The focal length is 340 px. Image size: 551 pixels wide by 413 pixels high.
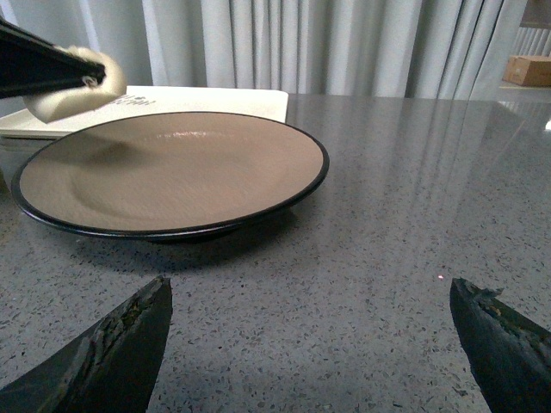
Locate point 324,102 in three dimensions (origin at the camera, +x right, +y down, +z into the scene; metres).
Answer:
(0.087, -0.195, 0.618)

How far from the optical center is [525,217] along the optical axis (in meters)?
0.287

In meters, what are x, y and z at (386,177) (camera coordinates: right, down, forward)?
(0.114, -0.034, 0.350)

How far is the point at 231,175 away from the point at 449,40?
561 mm

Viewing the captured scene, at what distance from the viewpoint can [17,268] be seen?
0.218 m

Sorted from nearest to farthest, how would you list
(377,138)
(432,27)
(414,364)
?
(414,364)
(377,138)
(432,27)

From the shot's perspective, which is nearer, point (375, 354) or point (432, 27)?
point (375, 354)

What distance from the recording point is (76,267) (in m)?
0.219

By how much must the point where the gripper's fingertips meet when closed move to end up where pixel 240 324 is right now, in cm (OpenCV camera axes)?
(-2.7, 3.8, 8.1)

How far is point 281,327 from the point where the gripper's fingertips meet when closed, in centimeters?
9.0

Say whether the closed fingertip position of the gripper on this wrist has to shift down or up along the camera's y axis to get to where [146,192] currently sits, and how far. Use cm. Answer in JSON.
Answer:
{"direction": "up", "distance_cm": 3.6}

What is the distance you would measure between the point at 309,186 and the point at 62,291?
0.161m

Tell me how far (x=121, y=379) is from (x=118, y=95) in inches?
8.50

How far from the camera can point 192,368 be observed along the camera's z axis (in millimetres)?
159

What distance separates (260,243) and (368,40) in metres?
0.579

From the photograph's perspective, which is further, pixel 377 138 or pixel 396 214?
pixel 377 138

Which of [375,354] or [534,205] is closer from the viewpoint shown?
[375,354]

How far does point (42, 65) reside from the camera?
21.2cm

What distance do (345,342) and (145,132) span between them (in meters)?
0.262

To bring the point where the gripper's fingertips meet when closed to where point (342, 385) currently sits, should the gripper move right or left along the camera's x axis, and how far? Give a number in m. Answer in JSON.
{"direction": "right", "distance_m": 0.022}

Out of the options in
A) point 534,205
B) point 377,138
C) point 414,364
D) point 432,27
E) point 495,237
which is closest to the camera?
point 414,364

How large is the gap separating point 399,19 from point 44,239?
65.1 cm

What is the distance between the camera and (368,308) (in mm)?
194

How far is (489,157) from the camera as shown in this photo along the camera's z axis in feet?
1.335

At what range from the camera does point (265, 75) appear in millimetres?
676

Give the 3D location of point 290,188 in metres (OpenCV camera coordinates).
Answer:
(0.010, -0.014, 0.225)

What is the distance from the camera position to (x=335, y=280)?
0.214 m
